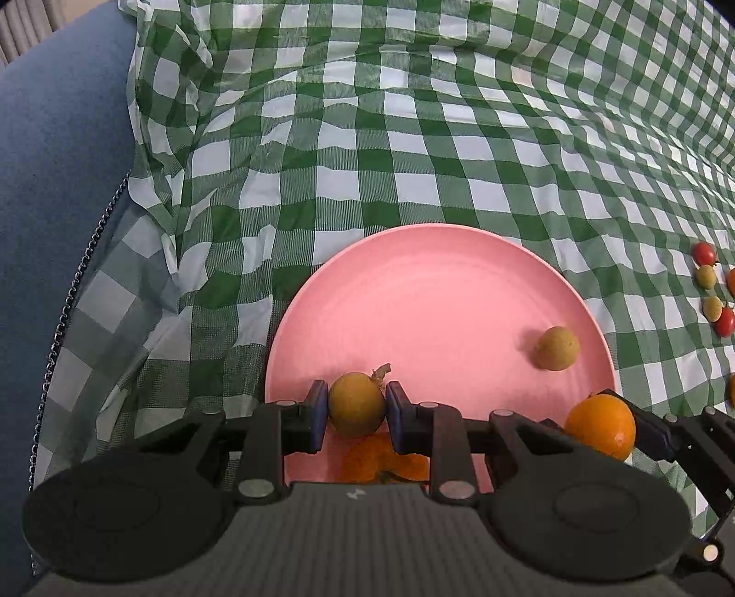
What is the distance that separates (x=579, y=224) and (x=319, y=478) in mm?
280

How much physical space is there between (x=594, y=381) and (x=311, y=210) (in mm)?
219

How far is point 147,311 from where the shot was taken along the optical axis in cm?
18.5

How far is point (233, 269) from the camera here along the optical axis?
203 mm

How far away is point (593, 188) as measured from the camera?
268 mm

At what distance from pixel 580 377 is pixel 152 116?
365mm

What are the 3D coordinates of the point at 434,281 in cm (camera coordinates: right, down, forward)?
(4.6, -1.6, 20.5)

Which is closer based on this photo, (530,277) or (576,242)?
(530,277)

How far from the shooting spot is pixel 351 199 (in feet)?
0.79

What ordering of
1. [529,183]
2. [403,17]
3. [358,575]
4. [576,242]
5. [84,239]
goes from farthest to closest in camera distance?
[403,17] > [529,183] > [576,242] > [84,239] > [358,575]

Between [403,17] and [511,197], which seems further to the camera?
[403,17]

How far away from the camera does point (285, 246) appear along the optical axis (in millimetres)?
216

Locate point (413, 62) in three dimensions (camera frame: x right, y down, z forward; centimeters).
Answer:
(6.3, -28.2, 31.7)

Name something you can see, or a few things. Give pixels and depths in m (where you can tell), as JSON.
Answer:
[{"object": "pink plate", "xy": [437, 285], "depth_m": 0.204}, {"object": "tan longan", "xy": [556, 347], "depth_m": 0.173}, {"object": "blue cushion", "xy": [60, 183]}, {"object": "leafy tangerine", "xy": [386, 462], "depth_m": 0.131}, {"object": "orange", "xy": [602, 424], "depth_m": 0.119}, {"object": "brownish-yellow round fruit", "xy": [356, 404], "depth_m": 0.134}]

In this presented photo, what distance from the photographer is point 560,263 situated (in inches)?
9.02

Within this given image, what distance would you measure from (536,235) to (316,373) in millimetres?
198

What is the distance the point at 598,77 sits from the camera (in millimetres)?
331

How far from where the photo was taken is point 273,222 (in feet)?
0.74
